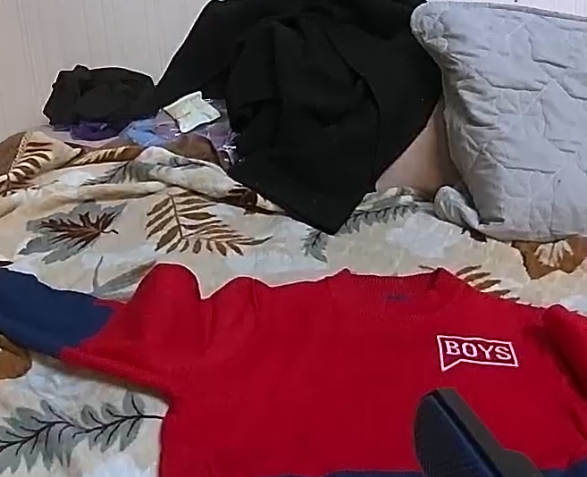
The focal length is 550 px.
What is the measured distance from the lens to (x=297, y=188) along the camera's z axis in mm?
767

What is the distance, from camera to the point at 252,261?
2.149 ft

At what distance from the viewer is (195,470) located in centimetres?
37.8

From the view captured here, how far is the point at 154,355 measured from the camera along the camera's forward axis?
0.46 meters

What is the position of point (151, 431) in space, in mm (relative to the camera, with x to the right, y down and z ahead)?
(-111, 158, 416)

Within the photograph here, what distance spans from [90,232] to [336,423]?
427 mm

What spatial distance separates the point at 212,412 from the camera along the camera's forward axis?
429mm

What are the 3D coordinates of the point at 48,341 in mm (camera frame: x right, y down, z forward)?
(-229, 100, 477)

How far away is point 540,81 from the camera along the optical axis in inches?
28.25

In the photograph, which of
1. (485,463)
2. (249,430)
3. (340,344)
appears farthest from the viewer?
(340,344)

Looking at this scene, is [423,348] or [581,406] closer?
[581,406]

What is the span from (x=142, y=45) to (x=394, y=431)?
0.95 metres

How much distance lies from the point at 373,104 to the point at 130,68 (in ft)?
1.93

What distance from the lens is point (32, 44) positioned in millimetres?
1077

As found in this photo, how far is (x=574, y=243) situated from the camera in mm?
687

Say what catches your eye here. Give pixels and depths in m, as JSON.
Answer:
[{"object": "leaf-patterned blanket", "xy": [37, 458], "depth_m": 0.380}, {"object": "small red-and-blue sweater", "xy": [323, 422], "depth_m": 0.434}]

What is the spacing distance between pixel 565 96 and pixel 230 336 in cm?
58.7

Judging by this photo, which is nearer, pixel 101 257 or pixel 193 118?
pixel 101 257
